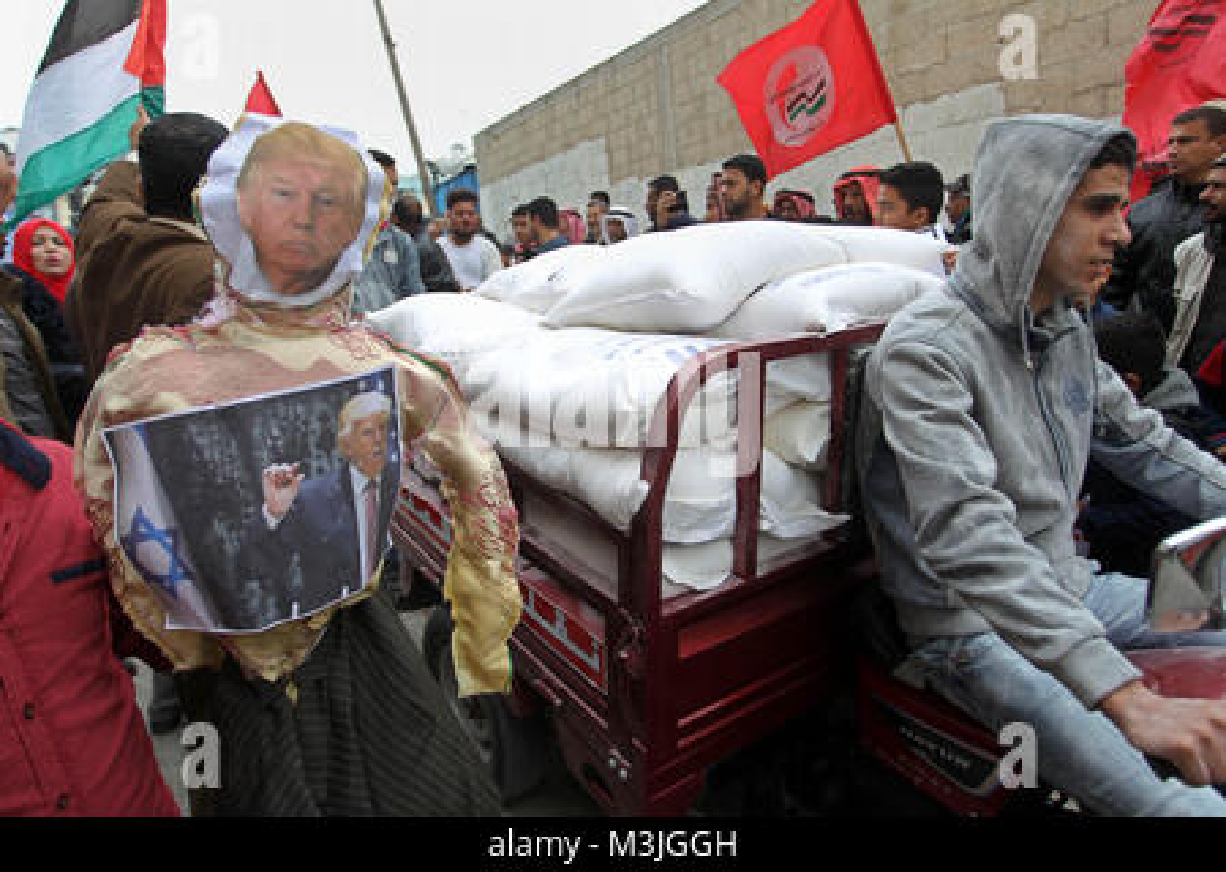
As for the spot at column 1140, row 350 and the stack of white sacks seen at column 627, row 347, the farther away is the spot at column 1140, row 350.
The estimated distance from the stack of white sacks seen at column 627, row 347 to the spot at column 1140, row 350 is 132 cm.
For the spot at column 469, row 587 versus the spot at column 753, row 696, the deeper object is the spot at column 753, row 696.
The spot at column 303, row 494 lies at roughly 108 cm from the camera.
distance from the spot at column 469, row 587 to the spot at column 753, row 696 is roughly 63 cm
